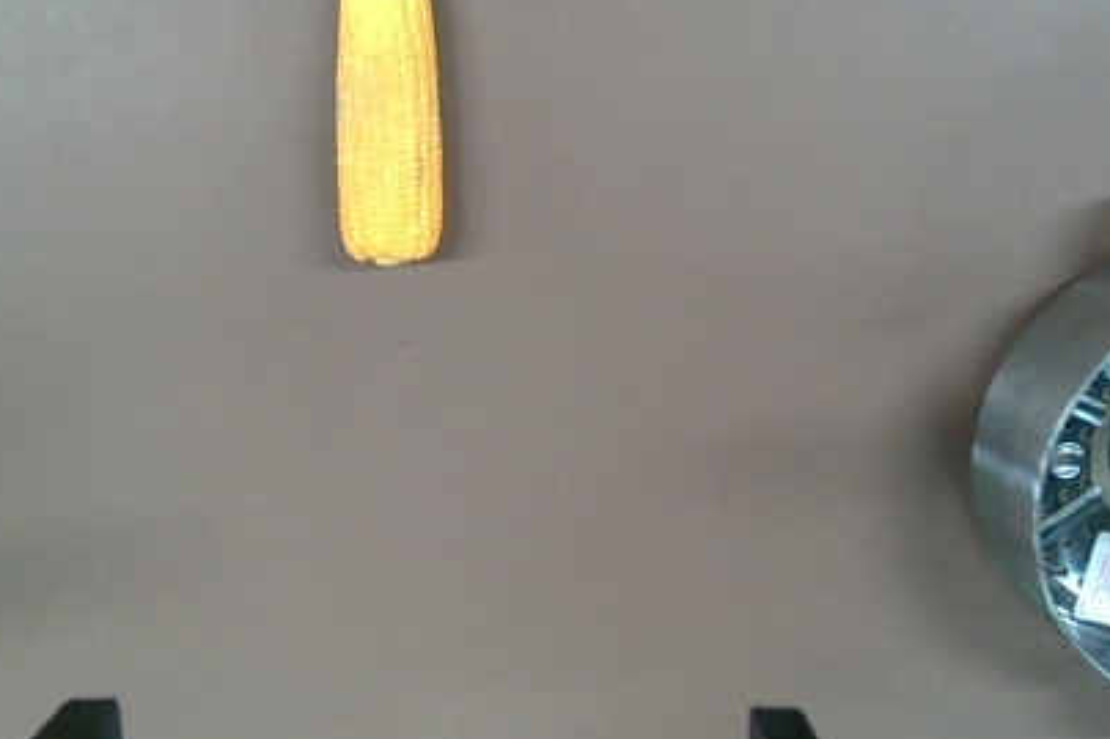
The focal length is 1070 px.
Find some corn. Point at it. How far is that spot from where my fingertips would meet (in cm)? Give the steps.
Where the fingertips would meet: at (445, 732), depth: about 16.4 cm
Corn: at (388, 94), depth: about 51.0 cm
Ahead = object depth - fingertip depth = 51.0 - 16.4 = 34.6 cm
Right of the fingertips: about -5.0 cm
Down from the fingertips: about -18.0 cm
Straight-line distance = sqrt(ahead^2 + right^2 + down^2) = sqrt(34.6^2 + (-5.0)^2 + (-18.0)^2) = 39.3 cm
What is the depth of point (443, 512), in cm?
60.4
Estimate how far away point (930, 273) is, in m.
0.572
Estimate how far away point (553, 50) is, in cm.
54.4
